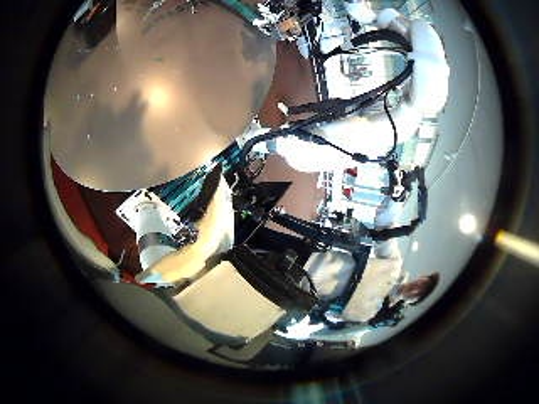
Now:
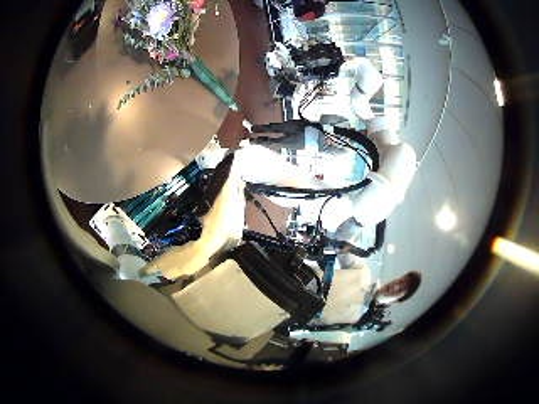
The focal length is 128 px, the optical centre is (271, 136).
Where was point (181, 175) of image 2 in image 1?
[221, 157]
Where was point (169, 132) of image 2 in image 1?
[209, 111]
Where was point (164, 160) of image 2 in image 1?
[204, 141]
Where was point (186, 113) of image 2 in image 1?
[226, 91]
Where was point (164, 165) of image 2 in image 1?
[204, 146]
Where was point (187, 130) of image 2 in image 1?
[228, 109]
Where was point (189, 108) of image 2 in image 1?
[229, 85]
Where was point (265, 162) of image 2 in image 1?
moved
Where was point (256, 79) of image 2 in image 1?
[289, 60]
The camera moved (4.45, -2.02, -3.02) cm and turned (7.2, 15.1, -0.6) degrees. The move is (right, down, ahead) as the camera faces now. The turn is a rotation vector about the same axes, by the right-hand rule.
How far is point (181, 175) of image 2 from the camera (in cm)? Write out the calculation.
Match in image 1: (221, 157)
Lens distortion: too large to triangulate
Depth: about 38.3 cm
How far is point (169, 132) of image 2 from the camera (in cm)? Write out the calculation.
Match in image 1: (209, 111)
Lens distortion: too large to triangulate
Depth: about 28.7 cm
